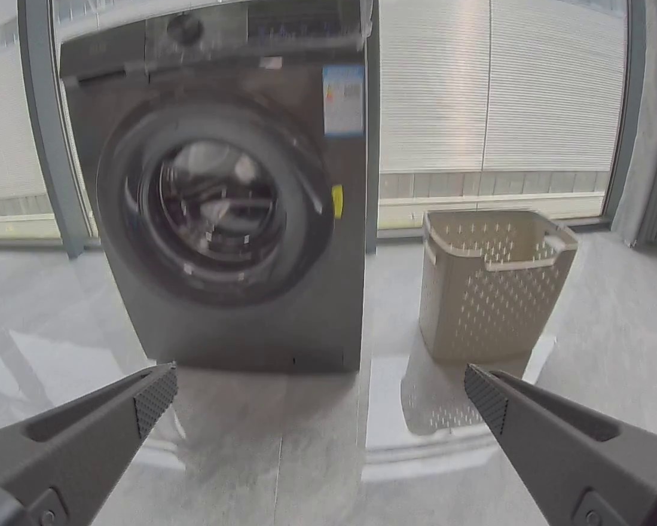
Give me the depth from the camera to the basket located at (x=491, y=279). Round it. The camera is 0.67 m from the basket located at (x=491, y=279).
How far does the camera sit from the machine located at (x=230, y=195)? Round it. 0.60 m.
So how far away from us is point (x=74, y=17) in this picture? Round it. Roughly 0.86 m.
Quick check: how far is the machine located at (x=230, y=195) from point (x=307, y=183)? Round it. approx 0.17 m
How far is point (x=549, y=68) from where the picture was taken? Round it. Its depth is about 1.07 m.
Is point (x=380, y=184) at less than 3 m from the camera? Yes
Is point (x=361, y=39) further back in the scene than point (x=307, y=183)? No
